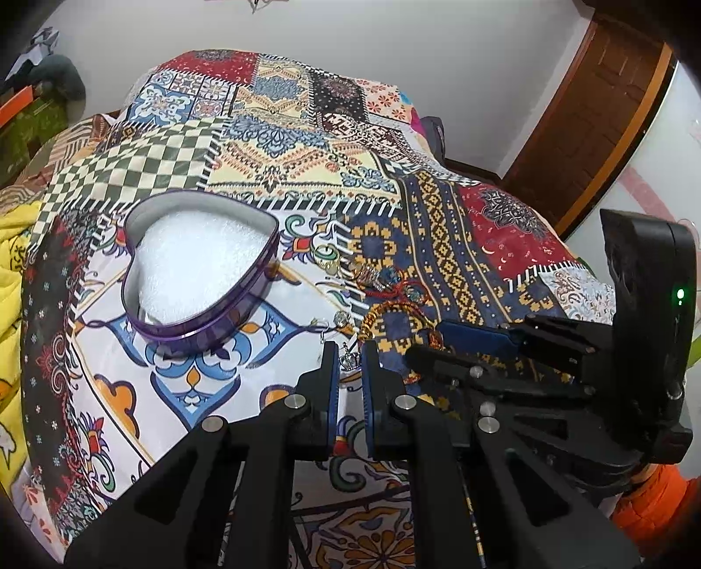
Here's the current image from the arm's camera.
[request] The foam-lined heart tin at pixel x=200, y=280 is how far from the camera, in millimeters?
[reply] 125 mm.
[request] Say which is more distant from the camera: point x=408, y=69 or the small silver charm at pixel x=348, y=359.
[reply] Point x=408, y=69.
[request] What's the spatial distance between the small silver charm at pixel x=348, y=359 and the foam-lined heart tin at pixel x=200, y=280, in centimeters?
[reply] 9.4 cm.
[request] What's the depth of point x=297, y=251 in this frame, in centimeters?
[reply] 19.0 cm.
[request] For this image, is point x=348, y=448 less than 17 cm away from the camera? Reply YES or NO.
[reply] YES.
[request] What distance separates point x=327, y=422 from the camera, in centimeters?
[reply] 7.1 cm.
